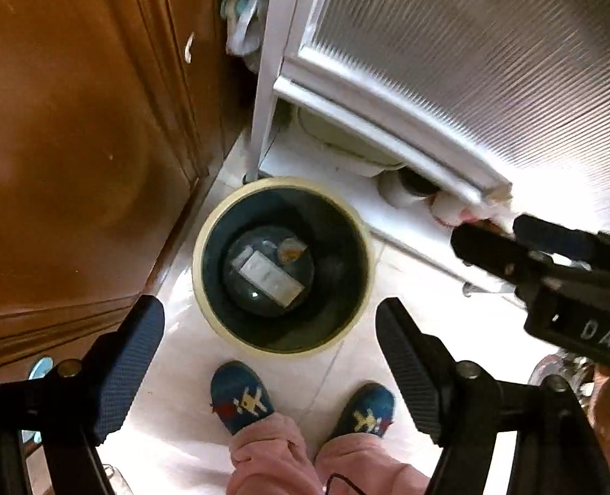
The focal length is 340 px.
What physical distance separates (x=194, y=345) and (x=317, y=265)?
0.299 meters

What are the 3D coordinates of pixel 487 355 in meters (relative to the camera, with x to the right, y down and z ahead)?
(0.466, 0.285, 0.755)

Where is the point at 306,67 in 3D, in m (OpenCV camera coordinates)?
(0.003, -0.146, 0.252)

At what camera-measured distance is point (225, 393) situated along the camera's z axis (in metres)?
0.595

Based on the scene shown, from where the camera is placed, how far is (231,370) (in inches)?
24.74

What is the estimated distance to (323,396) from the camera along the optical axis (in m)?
0.690

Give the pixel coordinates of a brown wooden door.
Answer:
[5,109]

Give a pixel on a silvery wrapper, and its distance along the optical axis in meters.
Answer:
[270, 277], 0.619 meters

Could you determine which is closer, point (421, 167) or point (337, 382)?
point (421, 167)

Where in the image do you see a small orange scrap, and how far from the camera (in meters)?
(292, 253), 0.630 meters

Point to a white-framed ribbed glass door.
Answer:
(501,26)

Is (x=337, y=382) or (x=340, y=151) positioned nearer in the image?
(x=340, y=151)

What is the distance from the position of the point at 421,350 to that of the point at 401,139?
0.840 ft

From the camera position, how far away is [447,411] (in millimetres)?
68

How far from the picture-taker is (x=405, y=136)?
11.48 inches

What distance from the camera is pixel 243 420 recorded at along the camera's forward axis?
1.890 ft

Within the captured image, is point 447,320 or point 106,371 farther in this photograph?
point 447,320

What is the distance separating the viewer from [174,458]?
0.625 metres

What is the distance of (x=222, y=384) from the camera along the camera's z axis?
60.9 centimetres

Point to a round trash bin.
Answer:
(206, 241)

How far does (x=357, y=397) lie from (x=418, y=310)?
0.230 metres

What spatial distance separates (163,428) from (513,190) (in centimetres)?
75.5
